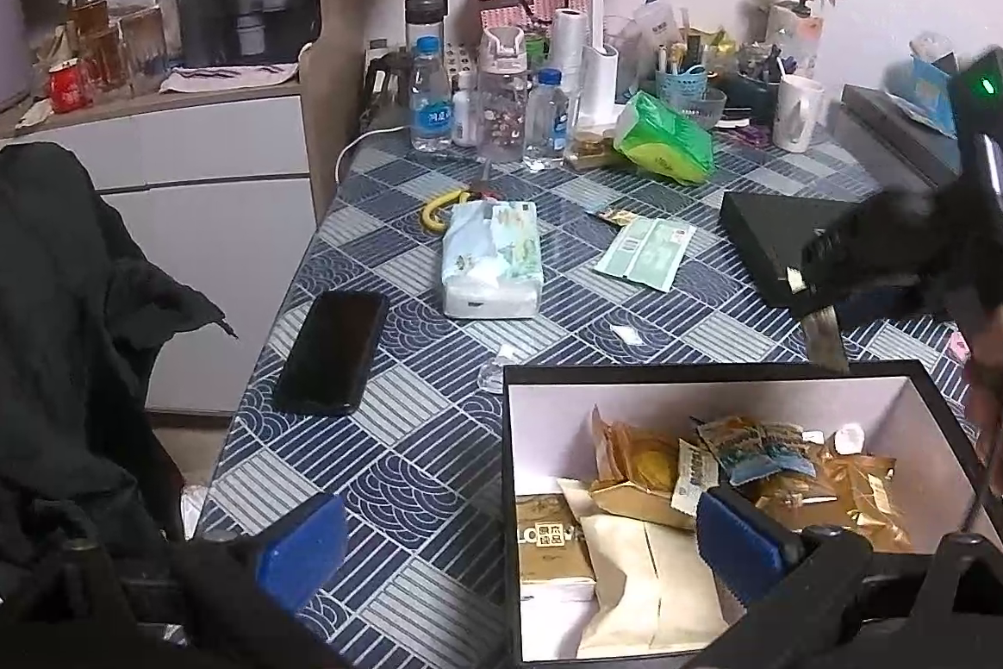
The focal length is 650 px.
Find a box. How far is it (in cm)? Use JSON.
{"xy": [896, 403], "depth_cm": 44.3}
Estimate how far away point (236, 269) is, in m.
1.092
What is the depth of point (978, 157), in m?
0.177
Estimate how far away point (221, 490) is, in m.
0.455
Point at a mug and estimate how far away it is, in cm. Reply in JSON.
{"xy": [800, 96], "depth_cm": 93.8}
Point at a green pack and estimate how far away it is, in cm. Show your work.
Pixel: (657, 138)
Edge pixels: (621, 115), (710, 173)
Span in the image = sqrt((710 - 621)^2 + (173 - 115)^2) = 106 px
Physical span: about 14.6 cm
Depth = focal length * physical span / span in the image = 650 * 14.6 / 106 = 89.5 cm
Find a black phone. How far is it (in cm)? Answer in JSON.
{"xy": [327, 367], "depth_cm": 55.1}
